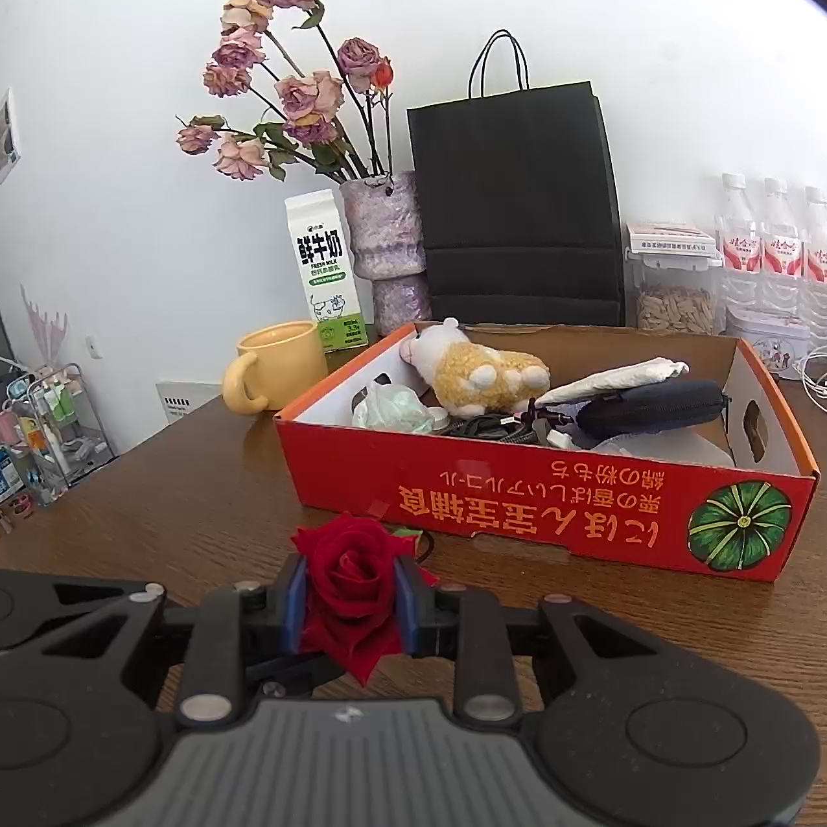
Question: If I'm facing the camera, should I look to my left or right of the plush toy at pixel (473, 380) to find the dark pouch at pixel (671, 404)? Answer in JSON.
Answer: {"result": "left"}

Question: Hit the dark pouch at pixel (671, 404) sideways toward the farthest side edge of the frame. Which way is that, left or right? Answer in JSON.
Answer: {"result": "left"}

